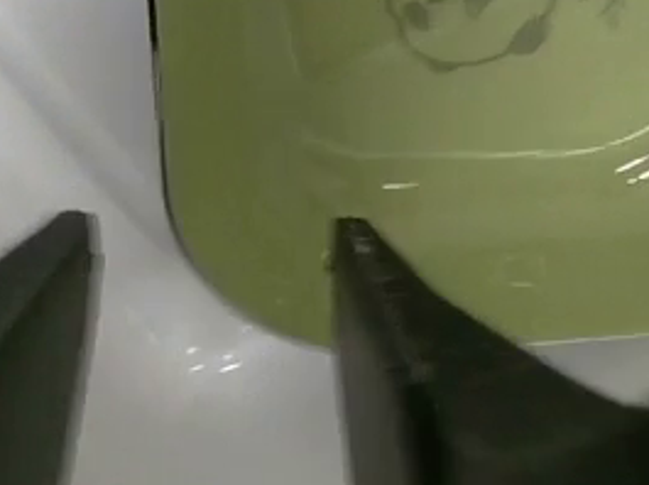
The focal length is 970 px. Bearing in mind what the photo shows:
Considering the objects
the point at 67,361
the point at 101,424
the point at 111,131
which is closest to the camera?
the point at 67,361

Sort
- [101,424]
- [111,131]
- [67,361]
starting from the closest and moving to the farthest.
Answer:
[67,361] < [111,131] < [101,424]

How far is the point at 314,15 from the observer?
18.7cm

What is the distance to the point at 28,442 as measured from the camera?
4.44 inches

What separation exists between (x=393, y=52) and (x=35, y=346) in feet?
0.351

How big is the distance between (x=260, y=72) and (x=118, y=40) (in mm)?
35

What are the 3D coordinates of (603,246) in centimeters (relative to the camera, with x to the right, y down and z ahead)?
(6.0, 0.0, 21.6)

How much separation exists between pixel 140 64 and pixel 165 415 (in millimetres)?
109

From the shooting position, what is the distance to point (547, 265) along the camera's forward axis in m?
0.216

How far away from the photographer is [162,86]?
0.527 ft

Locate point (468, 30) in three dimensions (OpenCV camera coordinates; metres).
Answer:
(0.029, -0.043, 0.195)

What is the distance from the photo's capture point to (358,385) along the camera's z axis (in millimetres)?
122

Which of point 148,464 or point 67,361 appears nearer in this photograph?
point 67,361

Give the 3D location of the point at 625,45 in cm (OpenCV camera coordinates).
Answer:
(6.2, -4.1, 20.1)

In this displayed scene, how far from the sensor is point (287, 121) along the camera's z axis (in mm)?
194

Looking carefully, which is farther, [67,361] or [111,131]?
[111,131]

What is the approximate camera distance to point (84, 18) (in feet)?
0.638

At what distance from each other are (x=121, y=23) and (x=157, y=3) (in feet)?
0.152

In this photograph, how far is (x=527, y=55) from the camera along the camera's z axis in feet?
0.658

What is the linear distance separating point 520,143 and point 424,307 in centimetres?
11.3

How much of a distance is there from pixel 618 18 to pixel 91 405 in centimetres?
16.7

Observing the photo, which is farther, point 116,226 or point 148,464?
point 148,464

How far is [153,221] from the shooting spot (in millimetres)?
229
